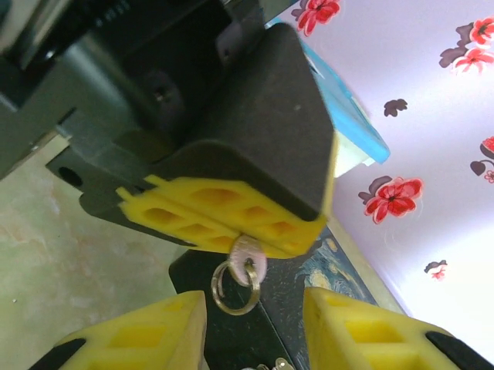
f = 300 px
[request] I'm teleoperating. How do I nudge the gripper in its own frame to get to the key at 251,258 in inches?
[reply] Left 0.0 inches, up 0.7 inches and back 0.1 inches.
